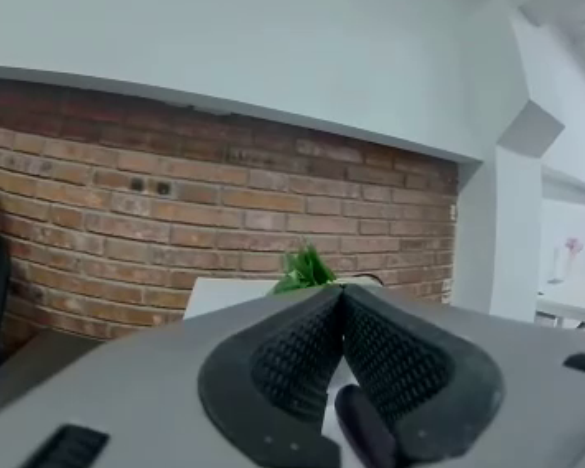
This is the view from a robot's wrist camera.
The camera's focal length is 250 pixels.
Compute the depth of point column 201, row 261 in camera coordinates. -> 67 cm
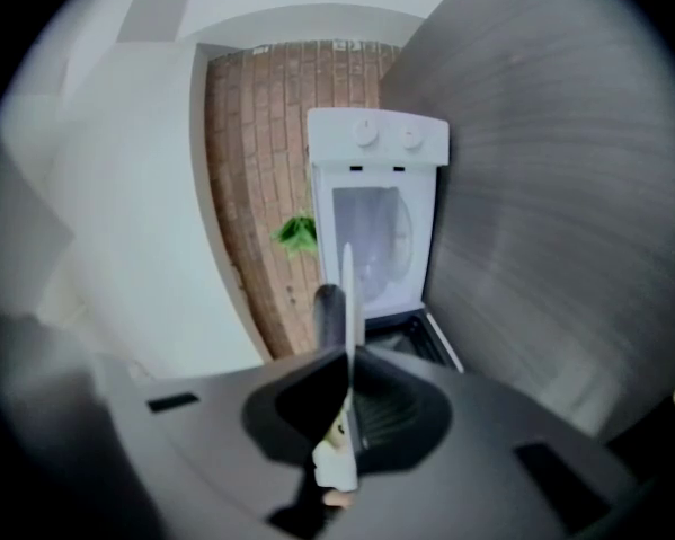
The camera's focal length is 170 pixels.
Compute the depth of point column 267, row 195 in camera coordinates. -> 59 cm
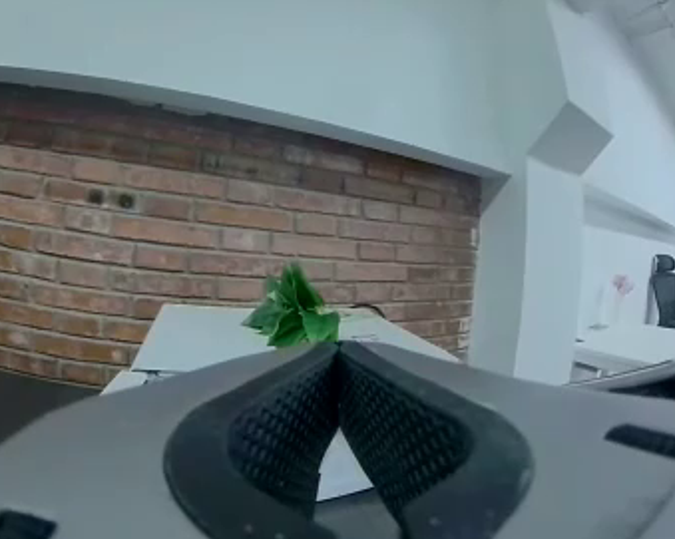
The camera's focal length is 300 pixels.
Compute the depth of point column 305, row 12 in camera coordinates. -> 52 cm
